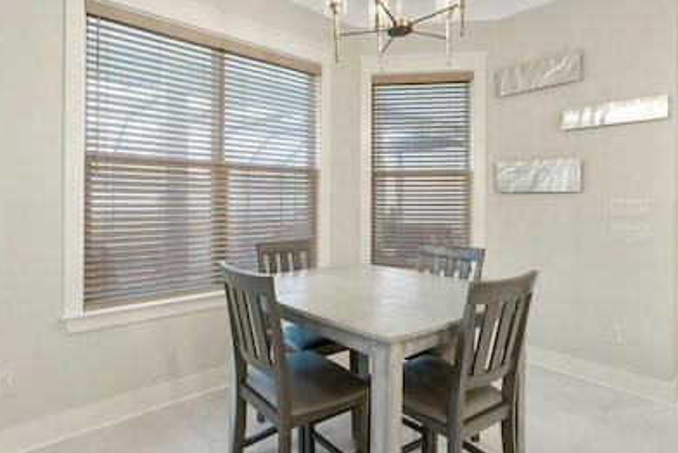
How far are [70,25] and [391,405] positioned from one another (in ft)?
7.62

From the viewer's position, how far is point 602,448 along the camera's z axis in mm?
2238

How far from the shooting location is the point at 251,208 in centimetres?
279

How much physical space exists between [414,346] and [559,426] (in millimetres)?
1611

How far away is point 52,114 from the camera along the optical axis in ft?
6.09

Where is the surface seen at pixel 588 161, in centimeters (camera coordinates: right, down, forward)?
(171, -46, 299)

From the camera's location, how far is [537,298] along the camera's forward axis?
3.29 m

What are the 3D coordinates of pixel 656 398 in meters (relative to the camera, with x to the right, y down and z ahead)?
(1.96, 1.08, 2.80)

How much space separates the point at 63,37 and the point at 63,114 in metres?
0.40

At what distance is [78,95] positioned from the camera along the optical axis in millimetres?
1932

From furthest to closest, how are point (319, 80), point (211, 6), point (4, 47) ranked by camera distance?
point (319, 80) → point (211, 6) → point (4, 47)

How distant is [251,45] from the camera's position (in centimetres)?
271

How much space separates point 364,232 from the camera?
3.49 m

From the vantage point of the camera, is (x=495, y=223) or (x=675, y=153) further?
(x=495, y=223)

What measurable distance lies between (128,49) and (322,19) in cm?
161

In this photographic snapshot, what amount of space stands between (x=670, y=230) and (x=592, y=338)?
0.87 meters

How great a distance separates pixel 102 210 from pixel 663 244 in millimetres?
3412

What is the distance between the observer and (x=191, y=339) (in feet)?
8.09

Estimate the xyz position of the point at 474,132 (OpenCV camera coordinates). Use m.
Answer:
(1.10, -0.80, 3.48)

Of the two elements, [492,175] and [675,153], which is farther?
[492,175]

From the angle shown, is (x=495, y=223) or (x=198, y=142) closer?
(x=198, y=142)

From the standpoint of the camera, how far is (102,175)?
2.08m

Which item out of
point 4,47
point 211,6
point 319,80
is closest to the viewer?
point 4,47
